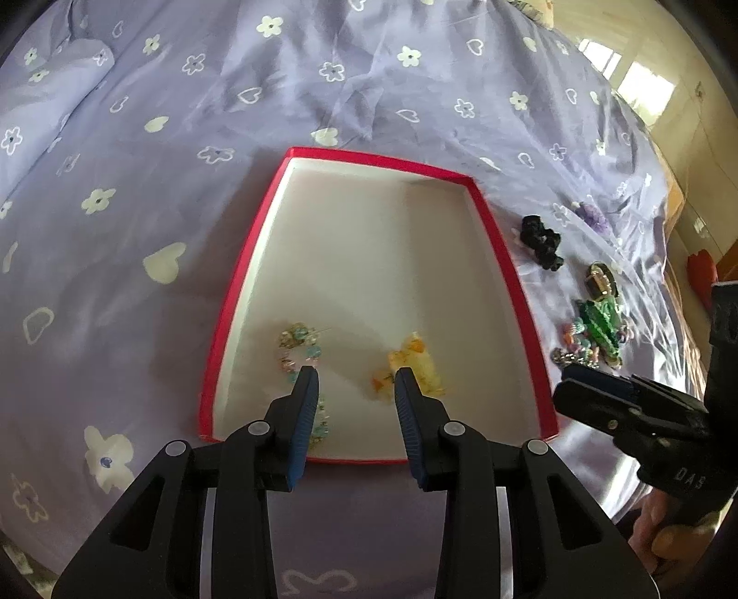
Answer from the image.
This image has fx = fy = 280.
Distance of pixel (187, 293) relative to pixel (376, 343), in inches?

5.3 inches

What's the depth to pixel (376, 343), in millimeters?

188 millimeters

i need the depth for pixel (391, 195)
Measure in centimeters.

28.1 centimeters

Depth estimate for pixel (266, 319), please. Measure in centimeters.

18.3 centimeters

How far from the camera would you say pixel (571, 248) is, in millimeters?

315 millimeters

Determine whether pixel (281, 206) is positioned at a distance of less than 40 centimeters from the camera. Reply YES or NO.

YES

